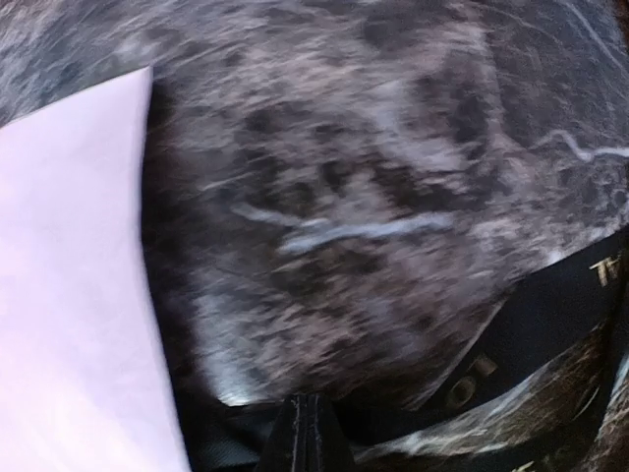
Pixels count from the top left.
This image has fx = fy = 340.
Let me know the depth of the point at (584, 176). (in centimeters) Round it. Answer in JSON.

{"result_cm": 8}

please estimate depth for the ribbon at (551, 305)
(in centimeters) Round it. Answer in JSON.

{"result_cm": 9}

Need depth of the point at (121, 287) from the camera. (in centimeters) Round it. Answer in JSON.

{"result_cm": 10}

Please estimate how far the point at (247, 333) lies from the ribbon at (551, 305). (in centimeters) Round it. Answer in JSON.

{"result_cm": 10}

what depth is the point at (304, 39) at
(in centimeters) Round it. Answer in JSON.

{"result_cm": 8}

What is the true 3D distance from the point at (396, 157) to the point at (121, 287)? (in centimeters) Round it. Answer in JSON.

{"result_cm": 9}

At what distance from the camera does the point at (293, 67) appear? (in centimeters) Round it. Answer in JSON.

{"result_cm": 9}

